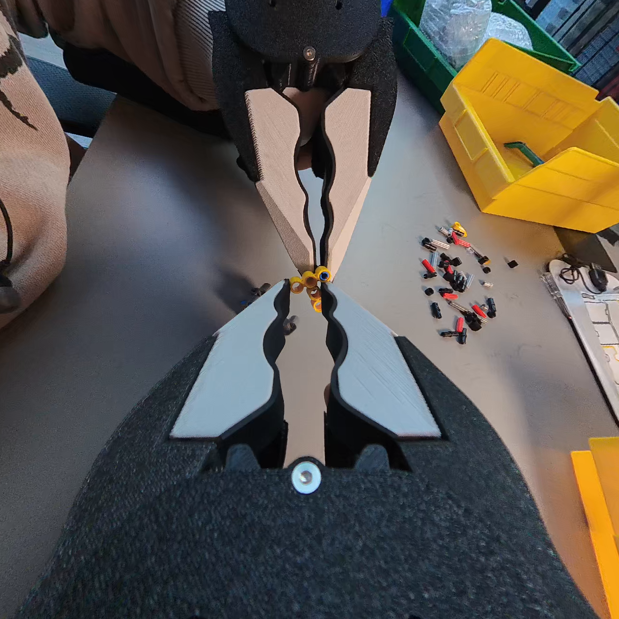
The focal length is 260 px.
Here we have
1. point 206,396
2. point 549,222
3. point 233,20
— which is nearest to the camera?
point 206,396

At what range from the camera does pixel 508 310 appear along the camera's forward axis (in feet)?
0.94

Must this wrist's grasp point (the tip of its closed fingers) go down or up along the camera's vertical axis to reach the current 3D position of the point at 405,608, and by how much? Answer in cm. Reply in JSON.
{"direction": "down", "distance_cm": 5.7}

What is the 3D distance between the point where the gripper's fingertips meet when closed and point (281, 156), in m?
0.07

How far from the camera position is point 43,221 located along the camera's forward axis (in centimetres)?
14.0

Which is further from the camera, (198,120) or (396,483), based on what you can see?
(198,120)

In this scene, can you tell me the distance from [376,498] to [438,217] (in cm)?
33.8

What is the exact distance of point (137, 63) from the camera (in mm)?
210

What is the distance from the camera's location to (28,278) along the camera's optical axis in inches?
5.33

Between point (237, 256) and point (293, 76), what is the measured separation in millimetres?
116

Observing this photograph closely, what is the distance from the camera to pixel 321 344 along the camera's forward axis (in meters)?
0.20

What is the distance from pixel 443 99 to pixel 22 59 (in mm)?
466

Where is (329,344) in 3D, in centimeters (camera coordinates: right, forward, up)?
(0.9, 11.4, -1.5)

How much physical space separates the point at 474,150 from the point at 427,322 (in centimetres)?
26.4

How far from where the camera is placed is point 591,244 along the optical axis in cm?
42.0

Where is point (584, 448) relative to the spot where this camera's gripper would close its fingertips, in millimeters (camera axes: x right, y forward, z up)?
(252, 86, -142)

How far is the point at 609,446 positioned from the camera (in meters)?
0.19

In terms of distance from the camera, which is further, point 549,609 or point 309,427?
point 309,427

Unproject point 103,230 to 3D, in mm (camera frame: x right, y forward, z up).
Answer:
(-142, 179, 55)

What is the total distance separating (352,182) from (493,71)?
0.42 metres

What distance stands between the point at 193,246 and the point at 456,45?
0.50 meters

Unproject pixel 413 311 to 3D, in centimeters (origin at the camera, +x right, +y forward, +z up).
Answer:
(9.6, 24.1, -0.2)

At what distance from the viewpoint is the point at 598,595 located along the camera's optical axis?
0.609ft

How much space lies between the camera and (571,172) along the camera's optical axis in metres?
0.29

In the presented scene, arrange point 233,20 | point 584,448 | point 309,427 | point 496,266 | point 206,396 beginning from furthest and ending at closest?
1. point 496,266
2. point 584,448
3. point 309,427
4. point 233,20
5. point 206,396

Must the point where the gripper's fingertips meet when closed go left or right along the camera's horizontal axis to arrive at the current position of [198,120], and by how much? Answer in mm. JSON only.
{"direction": "left", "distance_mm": 103}
